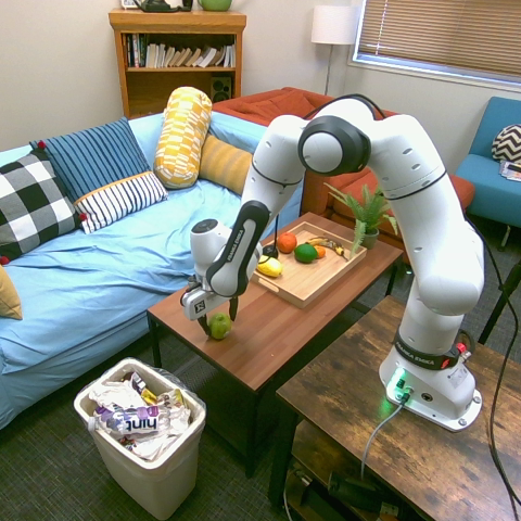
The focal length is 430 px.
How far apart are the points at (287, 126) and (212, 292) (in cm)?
49.1
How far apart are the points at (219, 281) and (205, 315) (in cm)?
22.9
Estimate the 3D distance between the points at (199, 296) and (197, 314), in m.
0.05
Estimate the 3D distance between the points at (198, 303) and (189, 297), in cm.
3.3
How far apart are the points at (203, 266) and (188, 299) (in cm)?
9.9
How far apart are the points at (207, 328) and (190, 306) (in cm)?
11.8
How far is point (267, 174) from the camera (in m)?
0.87
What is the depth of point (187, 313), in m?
1.13
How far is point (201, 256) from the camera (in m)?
1.06
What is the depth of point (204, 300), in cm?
114.3
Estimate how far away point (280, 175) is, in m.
0.86
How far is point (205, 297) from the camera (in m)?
1.14
